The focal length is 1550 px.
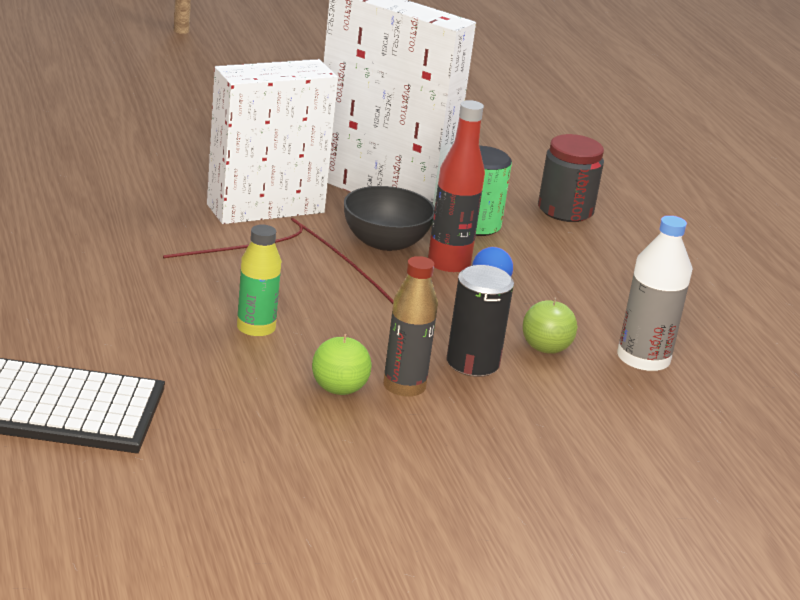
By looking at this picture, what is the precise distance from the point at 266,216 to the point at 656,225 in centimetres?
58.0

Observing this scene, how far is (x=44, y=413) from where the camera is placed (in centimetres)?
167.6

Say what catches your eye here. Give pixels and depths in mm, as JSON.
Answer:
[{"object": "box", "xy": [270, 140], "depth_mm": 2111}, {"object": "bowl", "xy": [388, 212], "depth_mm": 2186}]

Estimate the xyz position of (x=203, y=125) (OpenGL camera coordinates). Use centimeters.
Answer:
(-30.7, 27.3, -242.8)

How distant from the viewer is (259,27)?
9.315 ft

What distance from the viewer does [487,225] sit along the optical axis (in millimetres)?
2191

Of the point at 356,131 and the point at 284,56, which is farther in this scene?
the point at 284,56

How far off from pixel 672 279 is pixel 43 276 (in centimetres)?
78.4

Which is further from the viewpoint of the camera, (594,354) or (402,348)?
(594,354)

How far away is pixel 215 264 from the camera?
6.698 ft

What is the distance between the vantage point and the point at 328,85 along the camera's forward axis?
210.9cm

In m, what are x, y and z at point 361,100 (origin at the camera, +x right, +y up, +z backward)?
(-0.055, 0.283, -2.206)

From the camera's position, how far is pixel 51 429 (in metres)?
1.656

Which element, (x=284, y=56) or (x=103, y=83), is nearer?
(x=103, y=83)

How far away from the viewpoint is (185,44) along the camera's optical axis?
2723mm

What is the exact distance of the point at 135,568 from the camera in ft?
4.911

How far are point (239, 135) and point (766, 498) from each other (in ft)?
2.772

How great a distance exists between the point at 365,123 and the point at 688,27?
113.7cm
